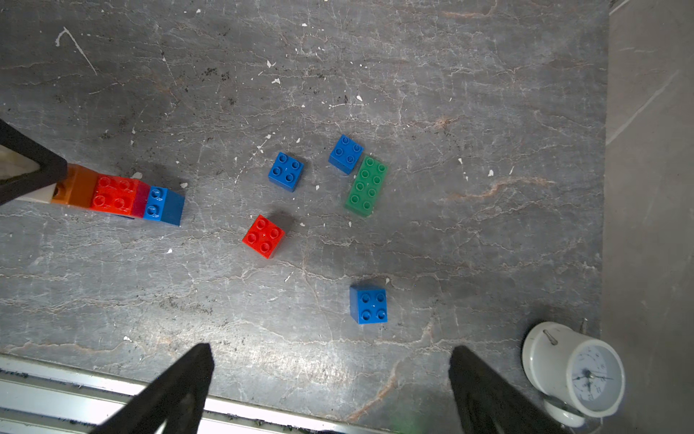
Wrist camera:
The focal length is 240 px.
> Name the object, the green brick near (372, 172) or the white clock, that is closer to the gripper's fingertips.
the green brick
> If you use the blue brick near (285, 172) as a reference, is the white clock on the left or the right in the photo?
right
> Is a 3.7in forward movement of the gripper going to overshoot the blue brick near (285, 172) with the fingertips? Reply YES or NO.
NO
